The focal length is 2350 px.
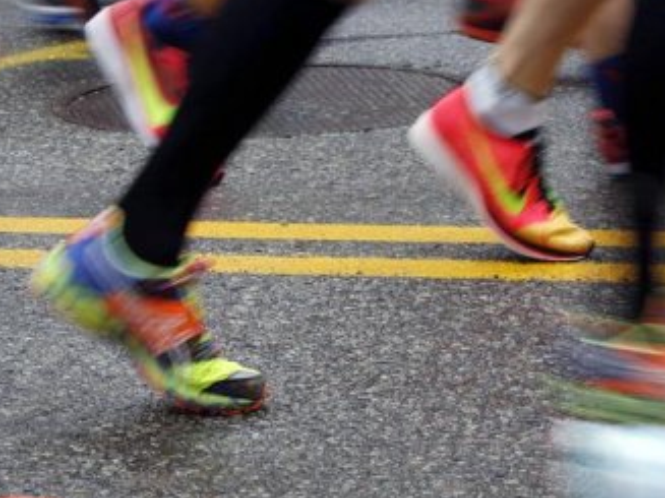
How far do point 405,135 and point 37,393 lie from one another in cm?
173

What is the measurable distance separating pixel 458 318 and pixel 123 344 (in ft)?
2.51

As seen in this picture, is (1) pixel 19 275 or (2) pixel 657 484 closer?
(2) pixel 657 484

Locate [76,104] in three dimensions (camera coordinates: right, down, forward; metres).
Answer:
(-0.60, -0.34, 5.49)

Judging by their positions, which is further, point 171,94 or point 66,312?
point 171,94

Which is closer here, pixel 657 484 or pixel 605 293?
pixel 657 484

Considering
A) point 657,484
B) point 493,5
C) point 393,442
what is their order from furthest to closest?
point 493,5, point 393,442, point 657,484

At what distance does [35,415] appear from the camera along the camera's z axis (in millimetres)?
3532

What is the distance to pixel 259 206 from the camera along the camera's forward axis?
4.67 m

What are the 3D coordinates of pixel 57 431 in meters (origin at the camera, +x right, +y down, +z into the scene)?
(-0.40, 0.27, 3.46)

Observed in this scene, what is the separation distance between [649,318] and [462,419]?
2.01 feet

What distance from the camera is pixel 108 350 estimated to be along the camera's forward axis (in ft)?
12.5

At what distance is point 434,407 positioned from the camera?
3.52 meters

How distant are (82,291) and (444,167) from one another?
3.30 feet

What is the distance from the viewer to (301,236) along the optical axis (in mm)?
4461

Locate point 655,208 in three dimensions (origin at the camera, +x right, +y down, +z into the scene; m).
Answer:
(0.39, -0.05, 2.85)

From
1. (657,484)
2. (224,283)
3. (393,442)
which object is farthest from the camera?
(224,283)

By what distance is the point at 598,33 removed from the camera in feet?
13.4

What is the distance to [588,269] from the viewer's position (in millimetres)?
4224

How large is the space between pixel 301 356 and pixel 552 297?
0.53 metres

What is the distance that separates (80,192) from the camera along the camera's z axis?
15.7ft

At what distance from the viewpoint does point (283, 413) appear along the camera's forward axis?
351 centimetres

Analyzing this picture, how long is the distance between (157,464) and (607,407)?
74 centimetres
